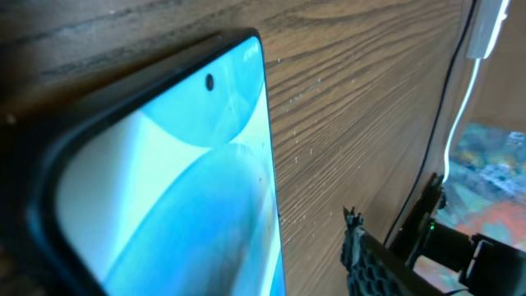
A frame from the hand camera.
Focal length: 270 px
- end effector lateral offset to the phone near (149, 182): 24 millimetres to the left
